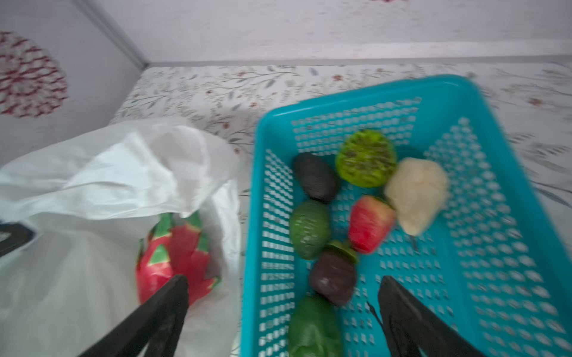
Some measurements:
Determine the vector, in millimeters, from the camera's origin to the dark avocado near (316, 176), with components along x forward, y right, z down. -> (287, 47, 4)
